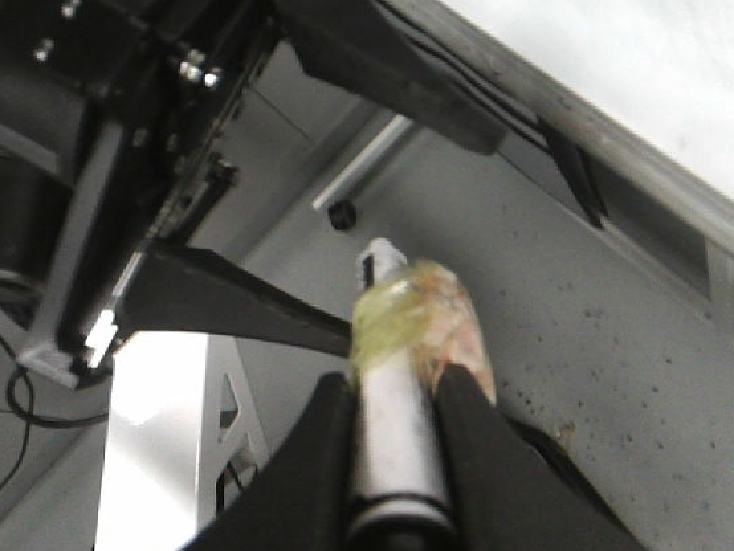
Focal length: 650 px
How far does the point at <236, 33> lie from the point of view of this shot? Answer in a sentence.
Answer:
The point at <236, 33> has a depth from the camera of 18.4 cm.
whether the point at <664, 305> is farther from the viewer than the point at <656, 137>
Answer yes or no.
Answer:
yes
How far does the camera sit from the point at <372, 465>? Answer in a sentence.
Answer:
From the viewpoint of this photo, the point at <372, 465> is 8.6 cm away.
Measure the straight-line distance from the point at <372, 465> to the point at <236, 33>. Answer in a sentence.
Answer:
Measured in 3D, the distance from the point at <372, 465> to the point at <236, 33> is 14.1 cm.
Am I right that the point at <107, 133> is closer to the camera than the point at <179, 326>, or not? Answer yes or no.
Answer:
yes
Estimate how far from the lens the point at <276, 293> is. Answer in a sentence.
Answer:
As far as I can tell, the point at <276, 293> is 18.5 cm from the camera.
